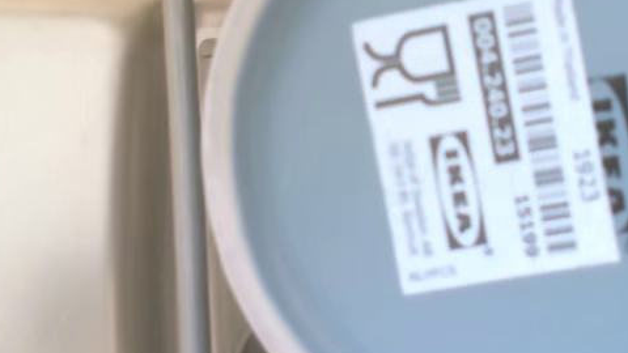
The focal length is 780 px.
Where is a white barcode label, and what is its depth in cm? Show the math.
Position in the image: (475, 83)
Endpoints: (459, 1), (510, 278)
Apparent span = sqrt((510 - 459)^2 + (278 - 1)^2) = 282 px
True span ≈ 3.2 cm
Depth = focal length * true span / apparent span = 780 * 3.2 / 282 = 8.9 cm
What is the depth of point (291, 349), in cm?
8.8
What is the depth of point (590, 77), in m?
0.089
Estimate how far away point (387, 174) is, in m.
0.092
